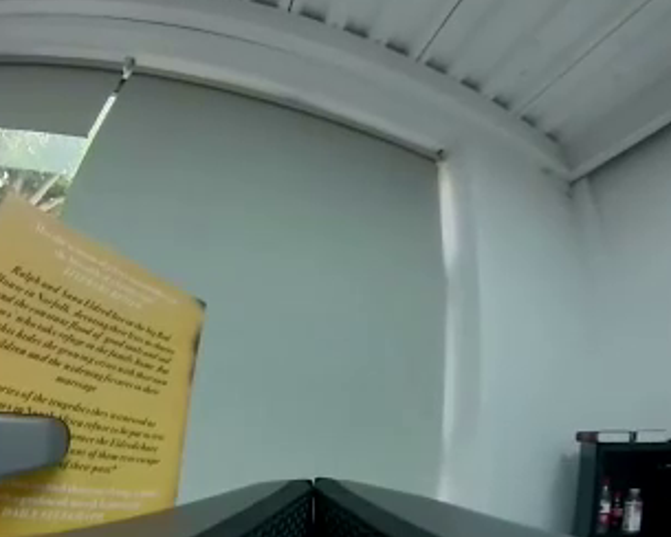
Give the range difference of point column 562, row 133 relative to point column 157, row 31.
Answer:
2.2 feet.
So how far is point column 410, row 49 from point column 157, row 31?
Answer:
4.4 feet.
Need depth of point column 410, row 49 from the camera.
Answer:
5.7 feet.
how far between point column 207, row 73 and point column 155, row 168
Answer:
2.1 feet.
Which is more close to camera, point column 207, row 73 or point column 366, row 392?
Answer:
Point column 366, row 392.
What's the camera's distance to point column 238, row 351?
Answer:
3.8 feet.
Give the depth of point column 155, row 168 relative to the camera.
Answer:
4.3 feet.
